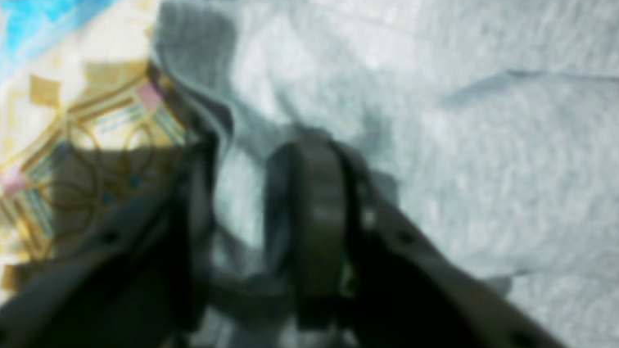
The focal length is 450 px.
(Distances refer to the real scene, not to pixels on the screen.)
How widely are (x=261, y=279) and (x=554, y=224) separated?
81mm

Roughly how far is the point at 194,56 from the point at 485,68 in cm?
7.7

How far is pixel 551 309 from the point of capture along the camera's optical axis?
5.28 inches

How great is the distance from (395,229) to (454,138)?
0.134ft

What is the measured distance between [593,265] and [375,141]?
76mm

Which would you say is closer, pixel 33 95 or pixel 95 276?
pixel 95 276

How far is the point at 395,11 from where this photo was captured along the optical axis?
11.9 centimetres

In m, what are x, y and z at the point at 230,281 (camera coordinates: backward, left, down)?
(-0.113, 0.021, 0.028)

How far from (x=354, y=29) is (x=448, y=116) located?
0.108ft

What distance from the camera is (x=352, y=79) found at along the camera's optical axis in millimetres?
116

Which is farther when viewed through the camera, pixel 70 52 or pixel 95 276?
pixel 70 52

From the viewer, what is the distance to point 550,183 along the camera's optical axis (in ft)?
0.408

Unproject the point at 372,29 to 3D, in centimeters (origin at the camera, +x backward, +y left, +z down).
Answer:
(-11.7, -1.5, -3.7)

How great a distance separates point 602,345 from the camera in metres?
0.138

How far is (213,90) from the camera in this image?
0.351 ft

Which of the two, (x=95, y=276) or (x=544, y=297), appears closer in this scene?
(x=95, y=276)

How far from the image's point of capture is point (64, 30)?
111mm

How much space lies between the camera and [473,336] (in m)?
0.065

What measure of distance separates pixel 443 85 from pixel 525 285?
63 mm

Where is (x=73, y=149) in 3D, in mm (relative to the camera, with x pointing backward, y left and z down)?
(-114, 63, -7)

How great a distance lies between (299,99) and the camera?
11.3cm
